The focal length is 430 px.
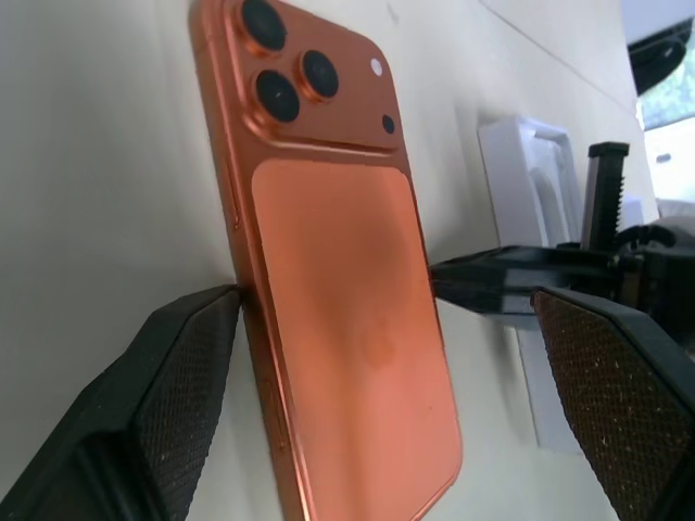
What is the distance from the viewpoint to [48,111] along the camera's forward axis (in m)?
0.085

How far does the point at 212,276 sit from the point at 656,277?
144mm

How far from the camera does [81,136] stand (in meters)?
0.088

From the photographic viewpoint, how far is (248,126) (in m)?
0.100

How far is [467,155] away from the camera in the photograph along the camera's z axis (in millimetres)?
228

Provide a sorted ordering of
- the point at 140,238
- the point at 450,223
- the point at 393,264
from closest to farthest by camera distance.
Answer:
the point at 140,238 < the point at 393,264 < the point at 450,223

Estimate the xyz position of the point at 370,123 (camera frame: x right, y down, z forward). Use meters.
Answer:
(0.007, -0.044, 0.135)

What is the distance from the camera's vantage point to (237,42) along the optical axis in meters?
0.101

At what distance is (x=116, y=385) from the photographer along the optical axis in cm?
5.9

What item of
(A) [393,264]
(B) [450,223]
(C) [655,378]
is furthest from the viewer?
(B) [450,223]

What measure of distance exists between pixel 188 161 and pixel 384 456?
0.093 m

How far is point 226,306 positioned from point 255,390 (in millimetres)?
30

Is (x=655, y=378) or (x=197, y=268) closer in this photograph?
(x=655, y=378)

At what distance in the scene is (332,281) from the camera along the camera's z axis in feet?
0.363

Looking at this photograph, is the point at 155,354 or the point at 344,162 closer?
the point at 155,354

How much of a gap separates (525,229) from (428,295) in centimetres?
11.1

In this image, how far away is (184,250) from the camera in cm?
10.1

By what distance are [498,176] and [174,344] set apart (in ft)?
0.687

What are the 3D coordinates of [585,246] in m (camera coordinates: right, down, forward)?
(0.103, -0.006, 0.185)

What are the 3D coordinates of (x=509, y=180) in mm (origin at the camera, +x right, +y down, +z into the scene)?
(87, -44, 231)

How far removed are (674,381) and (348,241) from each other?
0.254ft

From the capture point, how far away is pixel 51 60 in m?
0.086

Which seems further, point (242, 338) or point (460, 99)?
point (460, 99)
